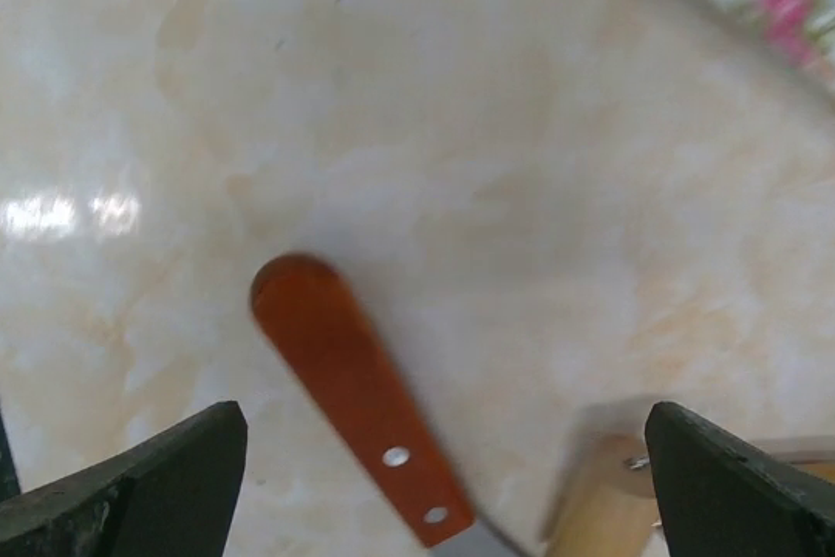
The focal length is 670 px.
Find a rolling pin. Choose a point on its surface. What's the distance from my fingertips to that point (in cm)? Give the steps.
Where the fingertips would meet: pixel (446, 419), depth: about 14.9 cm
Rolling pin: pixel (606, 519), depth: about 22.2 cm
Forward = object depth - fingertip depth = 22.2 - 14.9 = 7.3 cm
Right of the fingertips: about 5.1 cm
Down from the fingertips: about 4.3 cm
Distance = sqrt(forward^2 + right^2 + down^2) = sqrt(7.3^2 + 5.1^2 + 4.3^2) = 9.9 cm
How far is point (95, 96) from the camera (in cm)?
15.7
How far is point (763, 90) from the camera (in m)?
0.200
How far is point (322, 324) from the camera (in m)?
0.181
